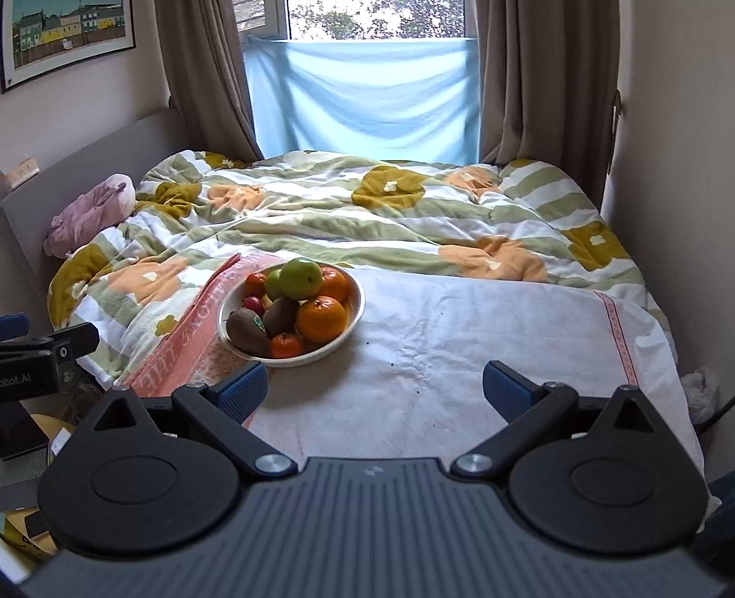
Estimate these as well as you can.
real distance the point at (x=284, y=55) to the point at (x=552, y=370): 68in.
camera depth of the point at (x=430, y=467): 2in.
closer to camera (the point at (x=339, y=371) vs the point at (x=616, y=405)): The point at (x=616, y=405).
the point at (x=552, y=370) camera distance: 15in.
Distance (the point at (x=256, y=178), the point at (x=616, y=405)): 58in.
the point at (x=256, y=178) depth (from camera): 53in.
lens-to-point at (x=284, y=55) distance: 55in.
